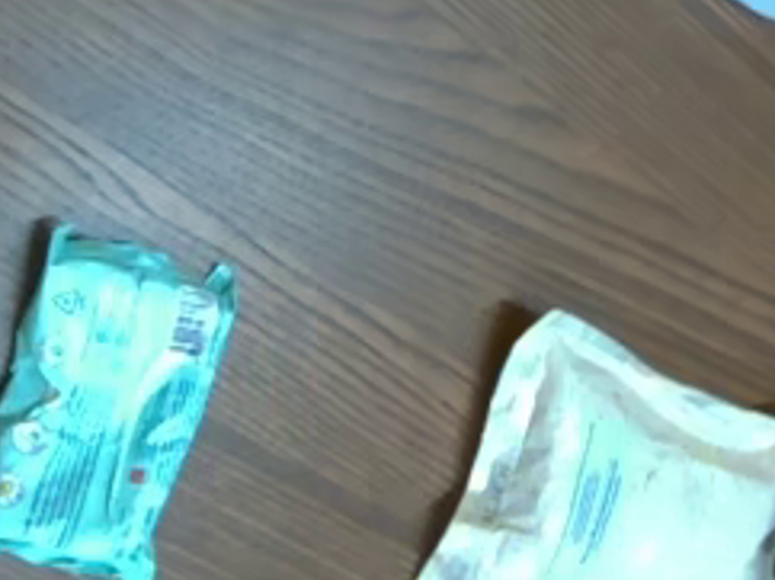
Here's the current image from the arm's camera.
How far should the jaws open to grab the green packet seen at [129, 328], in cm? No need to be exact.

Around 7 cm

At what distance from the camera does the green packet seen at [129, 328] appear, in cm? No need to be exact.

Around 38 cm

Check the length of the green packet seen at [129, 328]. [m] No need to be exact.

Around 0.11 m

